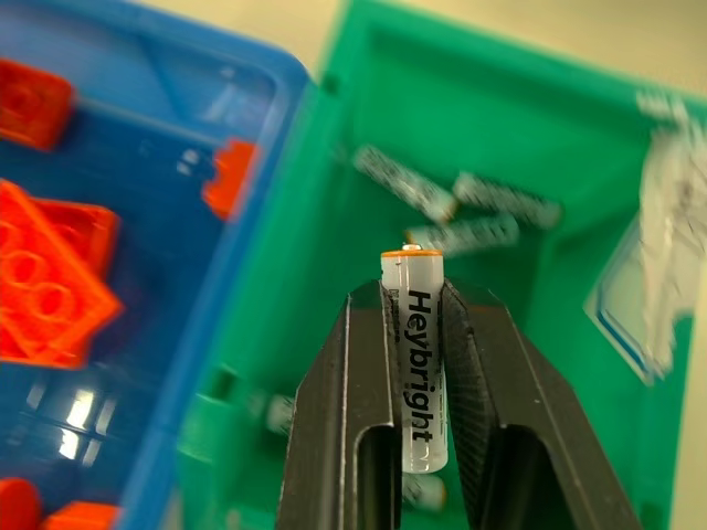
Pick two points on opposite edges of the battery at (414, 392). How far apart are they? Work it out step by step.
Real span ≈ 4.8 cm
Endpoints: (411, 246), (417, 472)
Span in pixels = √((417 − 411)² + (472 − 246)²) = 226 px
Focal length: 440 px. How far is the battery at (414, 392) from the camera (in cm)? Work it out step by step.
Distance from the camera = focal length × real span ÷ span in pixels = 440 × 4.8 ÷ 226 = 9.3 cm
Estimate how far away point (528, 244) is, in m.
0.195
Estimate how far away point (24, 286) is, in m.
0.151
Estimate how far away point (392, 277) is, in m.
0.091
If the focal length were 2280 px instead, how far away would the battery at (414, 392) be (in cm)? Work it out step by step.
Distance from the camera = focal length × real span ÷ span in pixels = 2280 × 4.8 ÷ 226 = 48.4 cm
